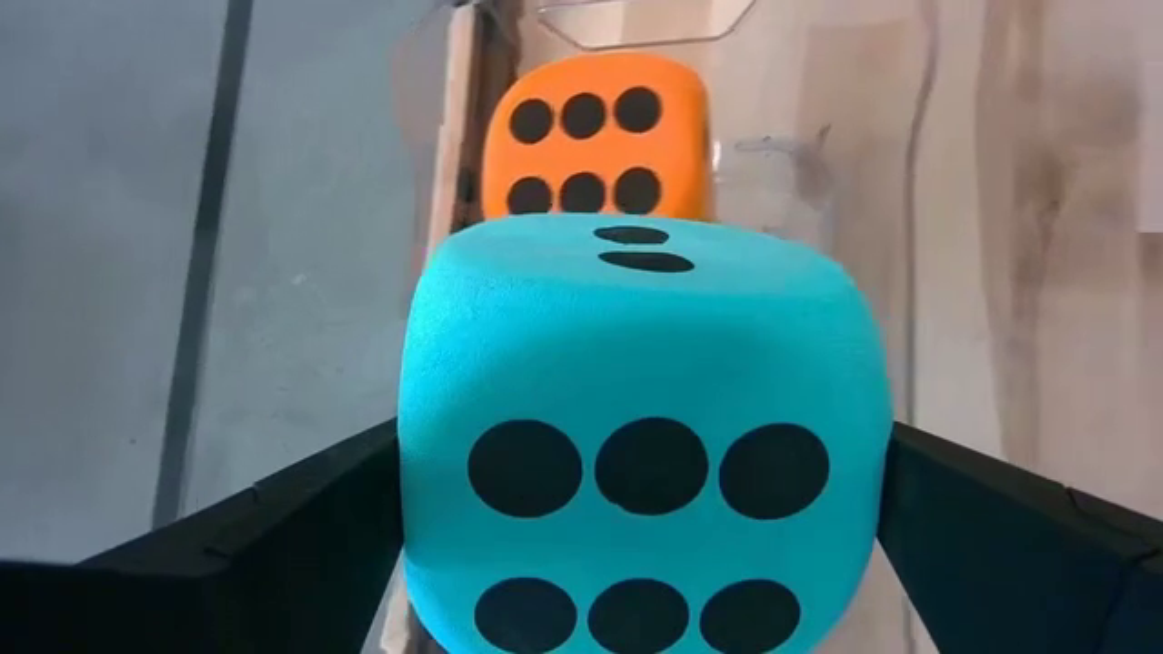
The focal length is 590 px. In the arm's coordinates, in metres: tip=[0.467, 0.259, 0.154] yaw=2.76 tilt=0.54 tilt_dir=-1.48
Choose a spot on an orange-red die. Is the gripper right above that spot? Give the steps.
Orange-red die: pixel (596, 140)
Going straight down, the gripper lands at: (641, 435)
Offset right in the image ≈ -0.028 m
Offset up in the image ≈ 0.096 m
Image right, in the arm's axes = (cos(yaw), sin(yaw)) = (cos(2.76), sin(2.76)) = (-0.928, 0.372)
Image up, in the arm's axes = (-sin(yaw), cos(yaw)) = (-0.372, -0.928)
Move = offset right * image right + offset up * image up = -0.028 * (-0.928, 0.372) + 0.096 * (-0.372, -0.928) = (-0.010, -0.100) m
Goal = tip + move = (0.467, 0.259) + (-0.010, -0.100) = (0.457, 0.159) m
Distance to move = sqrt((-0.010)^2 + (-0.100)^2) = 0.100 m
Lined up (within 0.02 m)? 0.100 >= 0.02, so no
